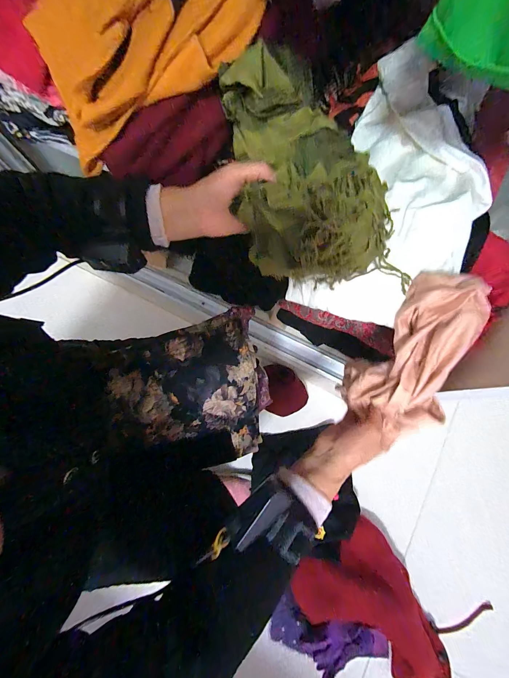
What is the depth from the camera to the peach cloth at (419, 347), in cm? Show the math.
Edge pixels: (472, 275), (360, 417)
Physical span across the view ≈ 22.2 cm
Span in the image = √((472 − 360)² + (417 − 275)²) = 181 px
Focal length ≈ 280 px
Distance = focal length × physical span / span in the image = 280 × 22.2 / 181 = 34.3 cm
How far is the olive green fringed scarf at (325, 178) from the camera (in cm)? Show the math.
Edge pixels: (269, 43), (331, 285)
Physical span across the view ≈ 26.6 cm
Span in the image = √((331 − 269)² + (285 − 43)²) = 250 px
Distance = focal length × physical span / span in the image = 280 × 26.6 / 250 = 29.8 cm
